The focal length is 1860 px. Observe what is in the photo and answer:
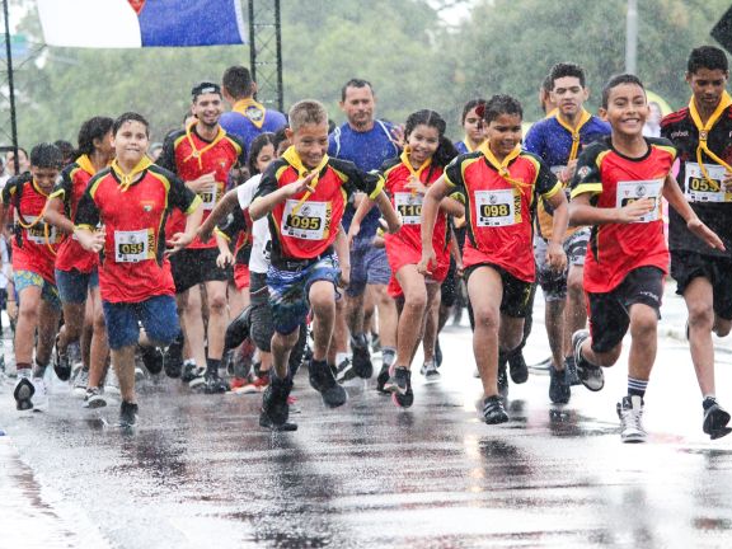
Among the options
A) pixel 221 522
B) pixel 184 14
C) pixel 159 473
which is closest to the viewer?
pixel 221 522

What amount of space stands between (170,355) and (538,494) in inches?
286

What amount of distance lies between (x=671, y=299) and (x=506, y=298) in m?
13.7

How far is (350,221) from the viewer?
14.2 metres

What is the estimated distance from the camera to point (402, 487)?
816 cm

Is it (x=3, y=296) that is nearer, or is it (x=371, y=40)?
(x=3, y=296)

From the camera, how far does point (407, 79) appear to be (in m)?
64.8

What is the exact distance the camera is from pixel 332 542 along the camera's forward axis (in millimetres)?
6813

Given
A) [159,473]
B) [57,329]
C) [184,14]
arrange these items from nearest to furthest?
[159,473] < [57,329] < [184,14]

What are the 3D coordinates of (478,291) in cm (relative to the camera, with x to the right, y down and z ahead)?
(63, 10, 1041)

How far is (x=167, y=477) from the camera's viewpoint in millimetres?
8767

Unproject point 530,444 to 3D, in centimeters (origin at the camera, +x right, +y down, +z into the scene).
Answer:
(86, 88, 966)

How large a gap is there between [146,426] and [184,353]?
3.35m

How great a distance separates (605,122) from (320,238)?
2852 millimetres

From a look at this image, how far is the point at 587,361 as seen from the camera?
10655 millimetres

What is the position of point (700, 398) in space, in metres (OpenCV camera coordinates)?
(2.15, 0.80, 11.92)

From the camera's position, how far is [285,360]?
1056cm

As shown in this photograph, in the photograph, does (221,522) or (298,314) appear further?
(298,314)

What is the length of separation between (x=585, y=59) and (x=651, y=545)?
4255 centimetres

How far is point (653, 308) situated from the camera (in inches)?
370

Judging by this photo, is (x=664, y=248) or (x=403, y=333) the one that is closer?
(x=664, y=248)

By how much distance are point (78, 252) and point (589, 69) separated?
1453 inches

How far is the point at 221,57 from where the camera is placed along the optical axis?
63757mm
